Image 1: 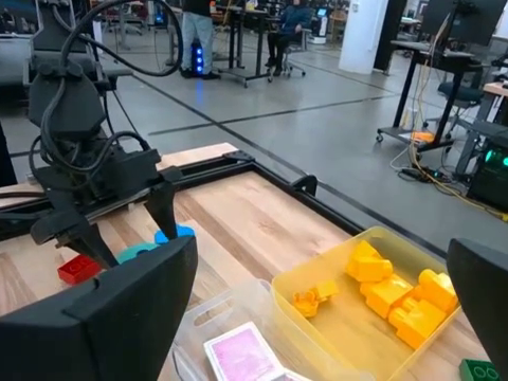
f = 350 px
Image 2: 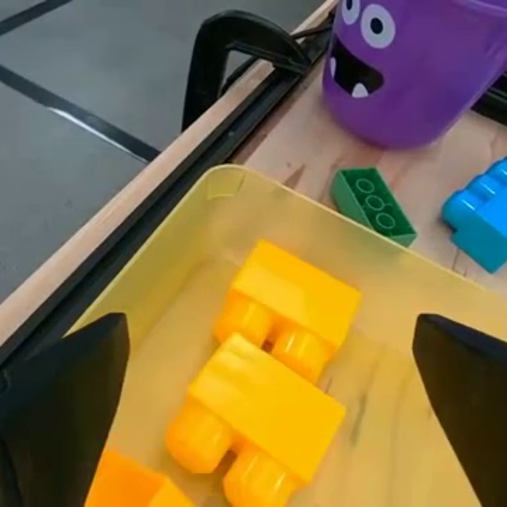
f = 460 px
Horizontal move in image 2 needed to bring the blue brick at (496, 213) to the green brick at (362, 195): left.
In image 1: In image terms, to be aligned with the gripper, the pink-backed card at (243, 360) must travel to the right.
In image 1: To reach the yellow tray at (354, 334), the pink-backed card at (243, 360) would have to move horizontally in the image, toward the right.
